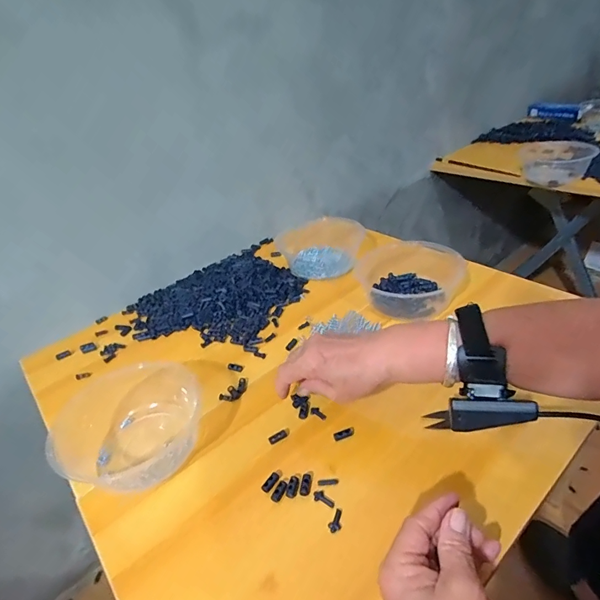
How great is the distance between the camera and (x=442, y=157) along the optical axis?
97.2 centimetres

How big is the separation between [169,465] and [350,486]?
0.17 metres

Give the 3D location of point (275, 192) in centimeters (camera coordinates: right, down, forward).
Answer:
(-4.2, -18.5, 71.6)

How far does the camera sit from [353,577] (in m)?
0.30

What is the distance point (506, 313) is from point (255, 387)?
27.2cm

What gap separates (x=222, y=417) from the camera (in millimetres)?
438

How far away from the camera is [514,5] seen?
100.5 cm

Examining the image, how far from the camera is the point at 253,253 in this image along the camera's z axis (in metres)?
0.76

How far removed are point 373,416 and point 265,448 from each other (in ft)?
0.37

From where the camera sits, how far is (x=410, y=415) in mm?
409

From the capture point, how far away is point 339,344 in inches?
14.89

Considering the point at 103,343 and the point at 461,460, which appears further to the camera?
the point at 103,343

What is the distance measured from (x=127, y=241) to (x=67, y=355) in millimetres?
191

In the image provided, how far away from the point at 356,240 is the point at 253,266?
0.18 m

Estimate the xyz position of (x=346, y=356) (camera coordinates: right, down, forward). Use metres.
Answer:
(0.042, 0.052, 0.370)

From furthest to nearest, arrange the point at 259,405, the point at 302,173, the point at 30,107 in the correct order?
the point at 302,173 > the point at 30,107 > the point at 259,405

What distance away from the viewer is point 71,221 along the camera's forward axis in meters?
0.60

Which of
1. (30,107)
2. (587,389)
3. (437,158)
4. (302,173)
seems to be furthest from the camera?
(437,158)

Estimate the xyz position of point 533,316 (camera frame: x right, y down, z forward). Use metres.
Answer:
(0.180, 0.013, 0.314)

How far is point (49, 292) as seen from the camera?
615mm

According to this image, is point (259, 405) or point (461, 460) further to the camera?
point (259, 405)

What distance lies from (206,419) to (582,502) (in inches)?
28.89

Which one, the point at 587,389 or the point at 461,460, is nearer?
the point at 587,389
